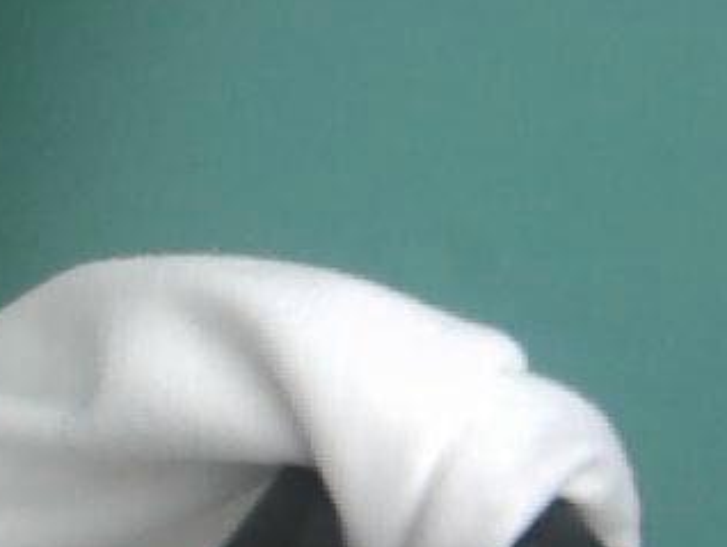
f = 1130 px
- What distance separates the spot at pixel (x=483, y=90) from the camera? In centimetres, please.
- 25.3 centimetres
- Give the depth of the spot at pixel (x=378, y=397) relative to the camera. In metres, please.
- 0.112 metres
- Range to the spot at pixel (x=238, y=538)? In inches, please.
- 3.9 inches
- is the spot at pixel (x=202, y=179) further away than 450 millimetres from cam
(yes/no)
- No
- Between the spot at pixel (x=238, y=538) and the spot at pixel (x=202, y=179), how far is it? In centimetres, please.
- 15.3 centimetres
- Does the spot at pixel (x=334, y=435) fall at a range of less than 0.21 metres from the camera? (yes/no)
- Yes
